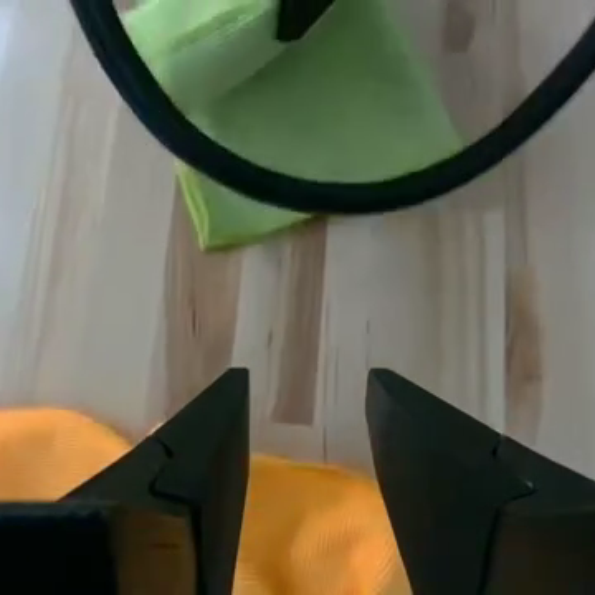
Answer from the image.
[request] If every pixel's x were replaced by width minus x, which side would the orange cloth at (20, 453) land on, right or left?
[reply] right
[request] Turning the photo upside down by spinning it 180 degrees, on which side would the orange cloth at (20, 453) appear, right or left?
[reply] right
